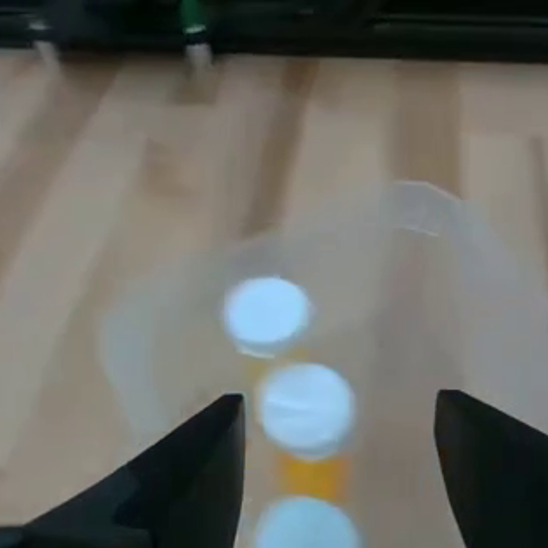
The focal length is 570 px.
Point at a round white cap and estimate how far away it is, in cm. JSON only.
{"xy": [305, 394], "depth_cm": 15.5}
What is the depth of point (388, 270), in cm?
26.3
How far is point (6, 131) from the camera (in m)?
0.34
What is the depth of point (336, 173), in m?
0.30
